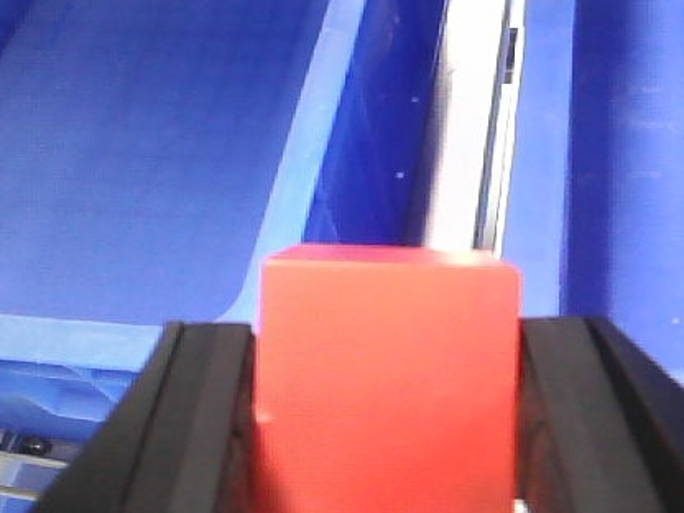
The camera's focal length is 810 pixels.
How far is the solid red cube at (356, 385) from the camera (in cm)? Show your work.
Actual span ≈ 3.2 cm
Edges: (253, 382), (516, 391)
Span in pixels = √((516 - 253)² + (391 - 382)²) = 263 px
Distance = focal length · actual span / span in pixels = 810 · 3.2 / 263 = 9.9 cm
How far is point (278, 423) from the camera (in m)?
0.100
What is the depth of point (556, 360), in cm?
9.8
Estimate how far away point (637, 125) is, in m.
0.471
